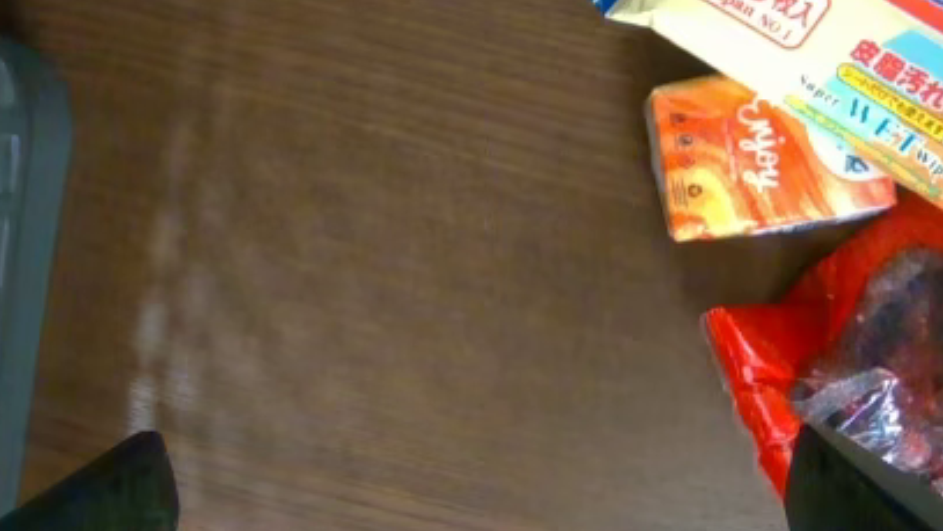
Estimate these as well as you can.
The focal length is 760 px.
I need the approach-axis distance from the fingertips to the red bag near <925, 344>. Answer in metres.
The red bag near <925, 344>: 0.130 metres.
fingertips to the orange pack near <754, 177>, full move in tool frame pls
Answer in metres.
It's 0.090 metres to the right, 0.031 metres down and 0.160 metres forward.
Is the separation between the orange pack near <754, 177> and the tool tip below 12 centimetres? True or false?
false
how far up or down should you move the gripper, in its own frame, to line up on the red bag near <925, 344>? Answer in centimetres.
The up/down move of the end effector in its own frame that lines it up with the red bag near <925, 344> is 7.7 centimetres down.
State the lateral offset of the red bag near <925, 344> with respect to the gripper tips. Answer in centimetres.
It comes to 14.5 centimetres to the right.
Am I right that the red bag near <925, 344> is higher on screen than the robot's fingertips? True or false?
True.
